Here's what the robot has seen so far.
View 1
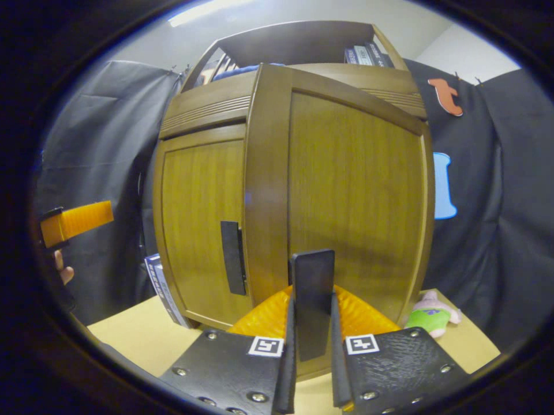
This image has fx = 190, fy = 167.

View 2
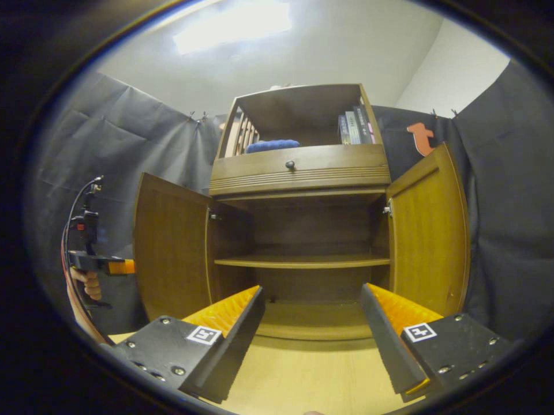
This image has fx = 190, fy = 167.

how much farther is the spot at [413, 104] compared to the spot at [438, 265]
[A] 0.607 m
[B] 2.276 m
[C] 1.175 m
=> C
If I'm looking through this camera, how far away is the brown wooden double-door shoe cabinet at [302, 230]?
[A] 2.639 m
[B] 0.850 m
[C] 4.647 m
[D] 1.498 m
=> B
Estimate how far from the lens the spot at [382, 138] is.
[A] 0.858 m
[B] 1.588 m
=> A
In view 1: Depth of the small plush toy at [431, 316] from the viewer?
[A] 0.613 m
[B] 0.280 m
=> B
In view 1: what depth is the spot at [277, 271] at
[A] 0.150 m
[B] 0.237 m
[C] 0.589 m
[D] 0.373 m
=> A
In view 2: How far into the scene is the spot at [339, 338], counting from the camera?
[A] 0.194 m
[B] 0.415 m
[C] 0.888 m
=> B
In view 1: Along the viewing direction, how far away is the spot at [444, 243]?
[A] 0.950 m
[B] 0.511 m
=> B
